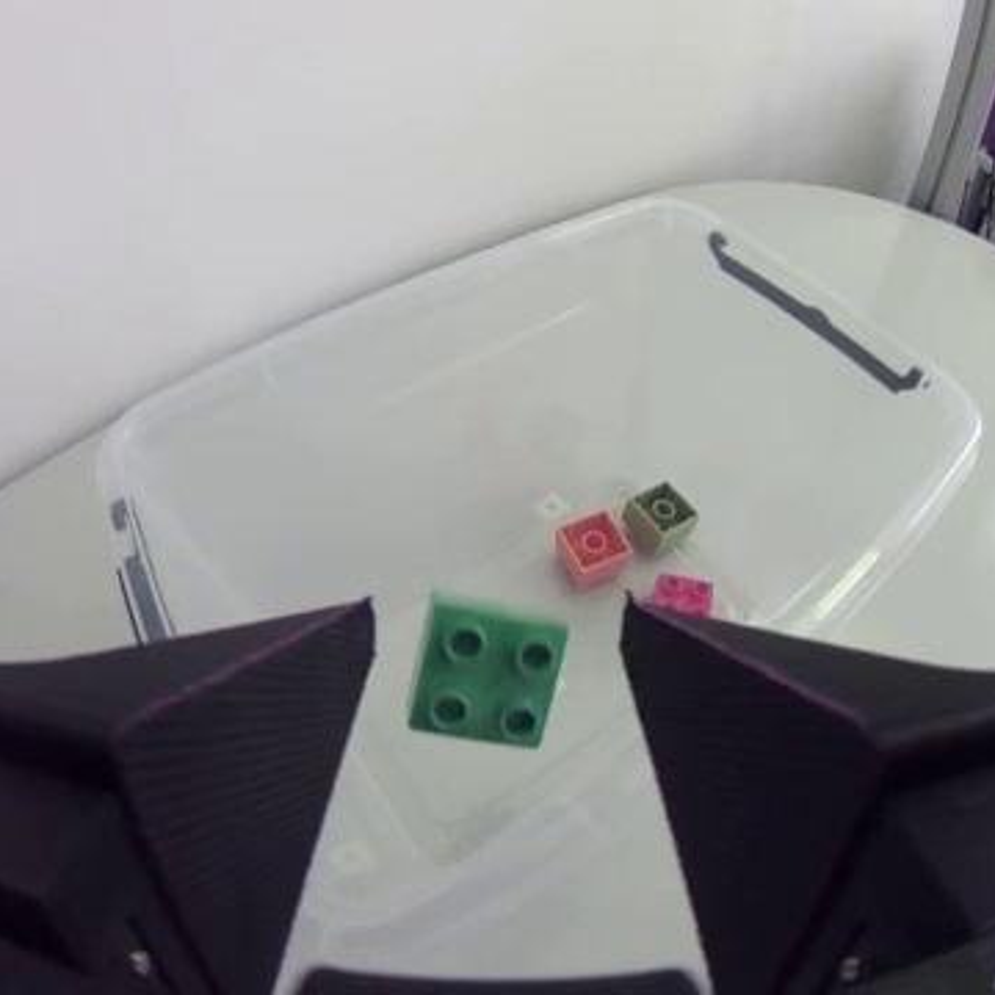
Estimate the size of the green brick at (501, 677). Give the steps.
True span ≈ 2.8 cm
Edges: (418, 660), (553, 689)
Span in pixels = sqrt((553 - 418)^2 + (689 - 660)^2) = 138 px
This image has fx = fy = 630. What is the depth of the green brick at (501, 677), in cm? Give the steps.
Distance from the camera = focal length * true span / span in pixels = 630 * 2.8 / 138 = 12.8 cm
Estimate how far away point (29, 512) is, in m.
0.381
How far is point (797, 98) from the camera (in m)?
0.736
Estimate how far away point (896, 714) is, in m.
0.043
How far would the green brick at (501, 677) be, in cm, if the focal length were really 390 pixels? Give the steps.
Distance from the camera = focal length * true span / span in pixels = 390 * 2.8 / 138 = 7.9 cm
